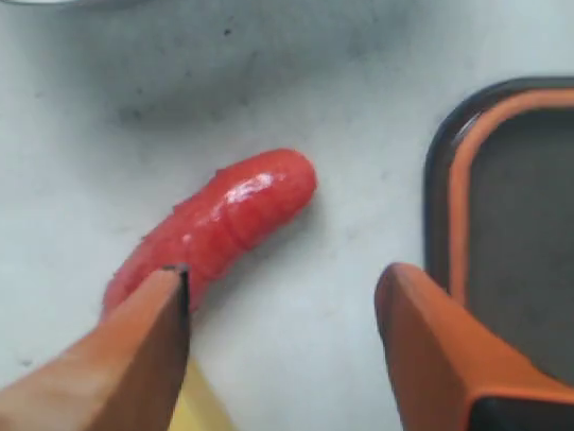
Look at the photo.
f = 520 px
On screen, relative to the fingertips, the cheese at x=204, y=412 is lower.
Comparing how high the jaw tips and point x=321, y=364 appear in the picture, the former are higher.
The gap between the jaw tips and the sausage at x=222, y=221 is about 51 millimetres.
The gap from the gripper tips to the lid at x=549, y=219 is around 131 millimetres.
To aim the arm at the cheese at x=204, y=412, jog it 28 millimetres to the left and 66 millimetres down.
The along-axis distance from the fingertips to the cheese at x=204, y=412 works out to 33 millimetres.
